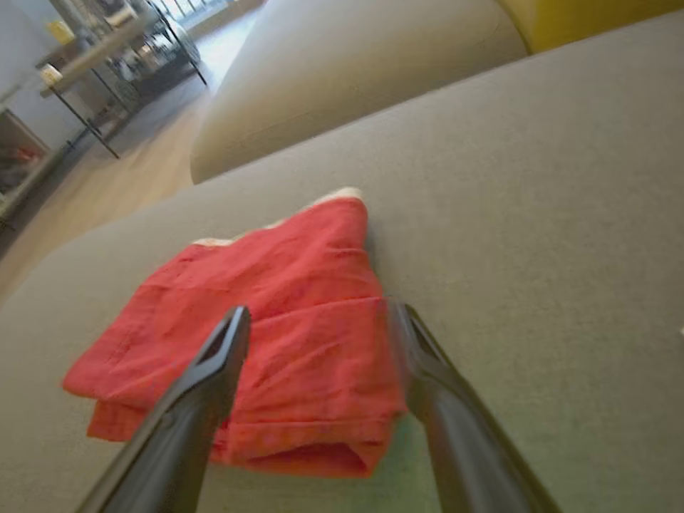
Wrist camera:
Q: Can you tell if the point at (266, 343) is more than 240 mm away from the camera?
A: no
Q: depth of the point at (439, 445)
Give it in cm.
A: 6.9 cm
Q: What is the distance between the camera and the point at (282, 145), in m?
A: 0.579 m
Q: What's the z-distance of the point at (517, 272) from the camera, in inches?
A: 7.4 in
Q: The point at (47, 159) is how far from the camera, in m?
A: 2.161 m
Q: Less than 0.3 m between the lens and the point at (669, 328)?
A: yes
